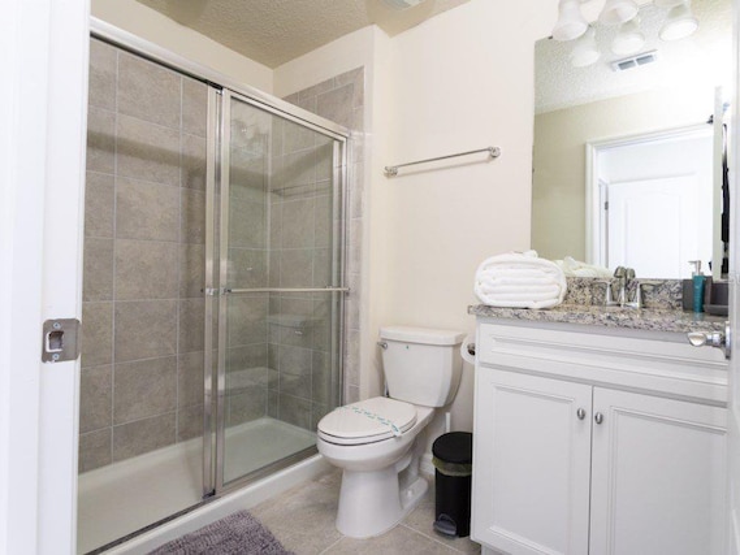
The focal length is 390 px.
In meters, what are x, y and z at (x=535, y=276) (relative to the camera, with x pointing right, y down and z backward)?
(0.56, 0.00, -1.31)

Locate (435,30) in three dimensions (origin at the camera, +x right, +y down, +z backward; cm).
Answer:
(34, -128, -202)

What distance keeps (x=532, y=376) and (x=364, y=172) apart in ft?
4.57

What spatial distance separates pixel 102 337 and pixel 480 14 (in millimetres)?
2369

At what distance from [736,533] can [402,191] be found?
1.88 meters

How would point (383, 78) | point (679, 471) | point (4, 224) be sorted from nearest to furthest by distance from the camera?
point (4, 224) < point (679, 471) < point (383, 78)

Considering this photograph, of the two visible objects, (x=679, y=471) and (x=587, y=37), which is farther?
(x=587, y=37)

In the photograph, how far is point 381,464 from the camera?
1524mm

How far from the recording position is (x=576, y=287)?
159 centimetres

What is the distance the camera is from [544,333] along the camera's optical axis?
1212 millimetres

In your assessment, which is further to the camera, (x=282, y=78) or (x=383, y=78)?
(x=282, y=78)

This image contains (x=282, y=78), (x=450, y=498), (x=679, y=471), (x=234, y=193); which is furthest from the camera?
(x=282, y=78)

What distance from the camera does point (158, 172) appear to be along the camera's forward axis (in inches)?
81.9

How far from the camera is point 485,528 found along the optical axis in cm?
131

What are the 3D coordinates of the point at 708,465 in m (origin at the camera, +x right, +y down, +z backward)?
(0.84, 0.47, -0.94)

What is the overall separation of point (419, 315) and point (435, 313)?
0.31 ft

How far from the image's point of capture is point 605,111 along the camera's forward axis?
61.1 inches

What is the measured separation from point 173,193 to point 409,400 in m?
1.62

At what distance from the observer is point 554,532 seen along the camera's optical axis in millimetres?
1169

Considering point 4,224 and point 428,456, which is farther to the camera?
point 428,456

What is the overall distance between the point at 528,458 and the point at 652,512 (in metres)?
0.33

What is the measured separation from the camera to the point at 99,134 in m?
1.89

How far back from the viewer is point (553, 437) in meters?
1.18
